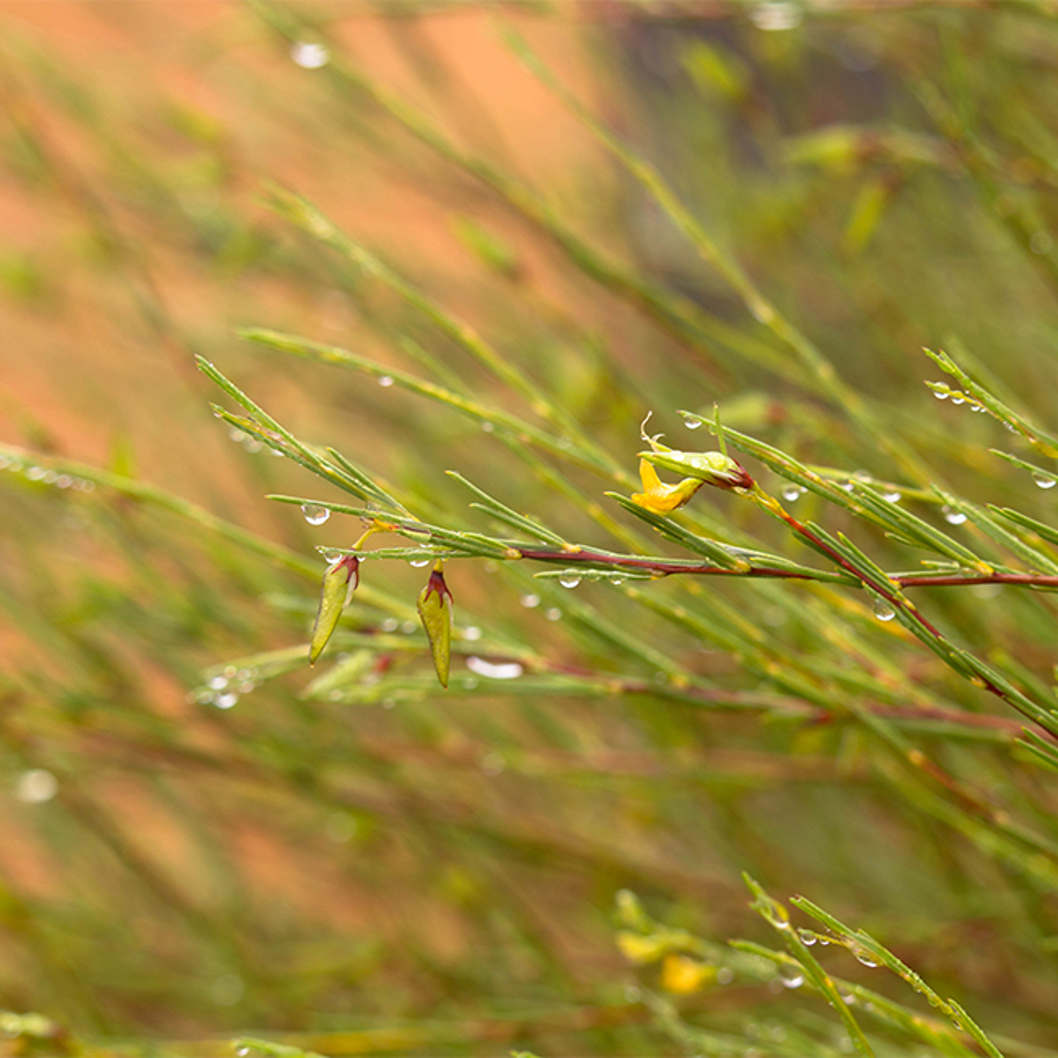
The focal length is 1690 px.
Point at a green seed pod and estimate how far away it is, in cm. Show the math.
Pixel: (437, 620)
Edge pixels: (435, 565), (443, 686)
Apparent span = sqrt((443 - 435)^2 + (686 - 565)^2) = 121 px
Real span ≈ 1.5 cm
Depth = focal length * real span / apparent span = 1690 * 1.5 / 121 = 21.0 cm
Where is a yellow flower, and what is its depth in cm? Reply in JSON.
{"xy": [663, 492], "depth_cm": 20.8}
